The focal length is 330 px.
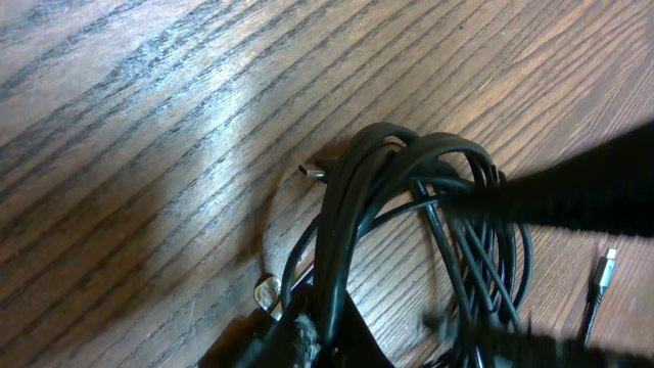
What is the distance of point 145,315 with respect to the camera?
9.8cm

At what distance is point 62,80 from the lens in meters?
0.084

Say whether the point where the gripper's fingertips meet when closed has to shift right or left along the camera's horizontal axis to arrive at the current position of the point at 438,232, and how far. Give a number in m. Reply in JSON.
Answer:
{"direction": "right", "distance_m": 0.052}

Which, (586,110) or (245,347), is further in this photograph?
(586,110)

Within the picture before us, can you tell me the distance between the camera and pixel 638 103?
26.2cm

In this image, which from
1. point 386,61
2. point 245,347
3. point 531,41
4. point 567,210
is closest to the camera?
point 567,210

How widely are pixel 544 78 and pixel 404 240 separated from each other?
13.5 centimetres

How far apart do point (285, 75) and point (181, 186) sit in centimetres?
5.0

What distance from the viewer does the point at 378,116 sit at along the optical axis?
134mm

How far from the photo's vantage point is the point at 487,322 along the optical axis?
163 mm

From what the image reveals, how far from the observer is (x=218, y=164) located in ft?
0.343

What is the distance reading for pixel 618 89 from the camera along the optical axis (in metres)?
0.243

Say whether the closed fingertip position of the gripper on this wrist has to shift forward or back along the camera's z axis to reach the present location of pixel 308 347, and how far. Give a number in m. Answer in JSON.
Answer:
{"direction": "back", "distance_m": 0.031}

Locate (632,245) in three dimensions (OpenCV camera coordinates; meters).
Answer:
(0.259, 0.052, 0.280)

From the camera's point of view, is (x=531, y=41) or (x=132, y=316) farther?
(x=531, y=41)

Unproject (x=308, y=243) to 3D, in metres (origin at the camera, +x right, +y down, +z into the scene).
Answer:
(-0.007, 0.022, 0.121)

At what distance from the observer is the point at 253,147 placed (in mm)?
110

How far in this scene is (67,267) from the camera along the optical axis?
0.087 metres

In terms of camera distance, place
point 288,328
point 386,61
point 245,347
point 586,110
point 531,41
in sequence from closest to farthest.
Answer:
point 288,328 → point 245,347 → point 386,61 → point 531,41 → point 586,110

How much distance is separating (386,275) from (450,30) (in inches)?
4.50

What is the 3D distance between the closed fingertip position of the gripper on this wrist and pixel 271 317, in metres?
0.033

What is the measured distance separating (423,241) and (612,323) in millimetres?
243

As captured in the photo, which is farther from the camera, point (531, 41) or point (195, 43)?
point (531, 41)

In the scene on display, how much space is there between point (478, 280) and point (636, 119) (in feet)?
0.734

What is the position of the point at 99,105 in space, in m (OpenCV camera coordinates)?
(-0.061, -0.021, 0.088)

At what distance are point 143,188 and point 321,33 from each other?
7.9 cm

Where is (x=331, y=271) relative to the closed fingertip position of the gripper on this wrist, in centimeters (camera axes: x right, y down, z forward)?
(0.2, -1.3, -1.5)
